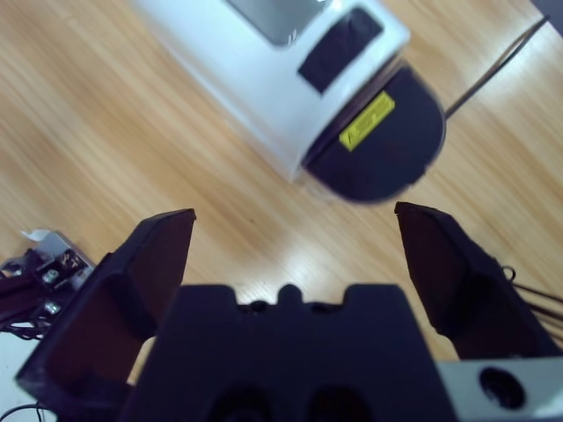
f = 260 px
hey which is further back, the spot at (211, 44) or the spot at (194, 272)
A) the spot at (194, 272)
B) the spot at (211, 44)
A

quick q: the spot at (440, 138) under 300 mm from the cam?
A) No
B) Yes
B

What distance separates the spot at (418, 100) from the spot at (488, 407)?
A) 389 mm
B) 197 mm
B

